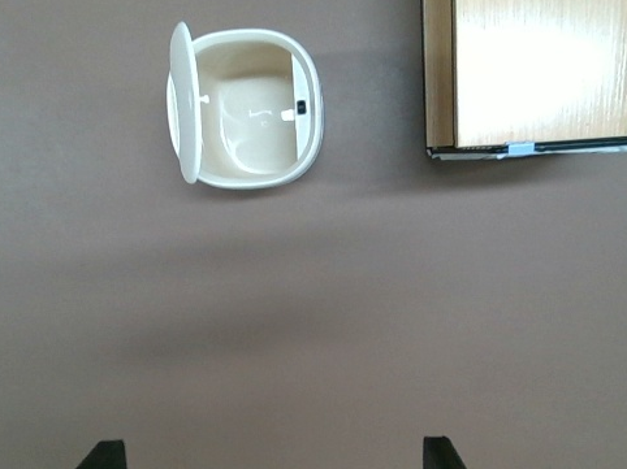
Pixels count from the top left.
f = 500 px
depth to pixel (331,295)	587 millimetres.
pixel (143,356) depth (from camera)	613 millimetres.
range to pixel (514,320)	579 millimetres.
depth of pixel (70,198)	589 millimetres.
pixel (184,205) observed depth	582 millimetres.
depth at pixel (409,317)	586 millimetres.
